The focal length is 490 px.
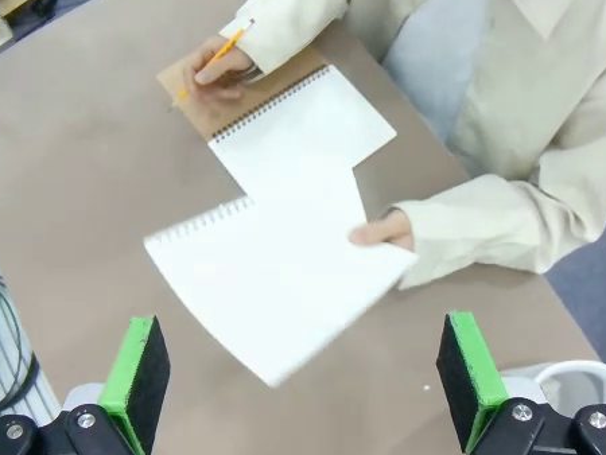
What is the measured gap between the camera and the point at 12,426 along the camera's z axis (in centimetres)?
8.9

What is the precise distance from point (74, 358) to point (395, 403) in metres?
0.382

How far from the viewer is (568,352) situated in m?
0.551

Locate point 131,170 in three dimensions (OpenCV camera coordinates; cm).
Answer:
(-22.3, -7.2, 60.5)

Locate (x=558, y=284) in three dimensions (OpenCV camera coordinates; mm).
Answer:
(858, 201, 1490)

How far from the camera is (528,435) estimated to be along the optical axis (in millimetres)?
90

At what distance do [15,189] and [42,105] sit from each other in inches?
5.13

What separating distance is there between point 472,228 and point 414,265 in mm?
75

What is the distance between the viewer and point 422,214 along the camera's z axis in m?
0.490

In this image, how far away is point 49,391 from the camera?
64.0 cm

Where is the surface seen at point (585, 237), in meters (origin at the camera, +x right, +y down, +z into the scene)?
(0.345, 0.015, 0.531)

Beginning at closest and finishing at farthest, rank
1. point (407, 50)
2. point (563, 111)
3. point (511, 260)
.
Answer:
point (563, 111) < point (511, 260) < point (407, 50)

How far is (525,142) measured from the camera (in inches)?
20.97

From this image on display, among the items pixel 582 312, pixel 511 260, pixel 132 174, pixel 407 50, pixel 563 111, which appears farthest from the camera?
pixel 582 312

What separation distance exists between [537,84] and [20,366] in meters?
0.808

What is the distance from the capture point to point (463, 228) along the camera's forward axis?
497 millimetres

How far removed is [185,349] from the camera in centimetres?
54.2

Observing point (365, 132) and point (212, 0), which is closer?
point (365, 132)

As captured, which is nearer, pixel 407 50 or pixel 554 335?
pixel 554 335

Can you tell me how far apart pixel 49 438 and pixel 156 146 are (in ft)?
1.840

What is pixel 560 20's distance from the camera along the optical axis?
417 mm

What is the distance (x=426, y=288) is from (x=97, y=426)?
516mm

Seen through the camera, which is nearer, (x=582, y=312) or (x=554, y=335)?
(x=554, y=335)
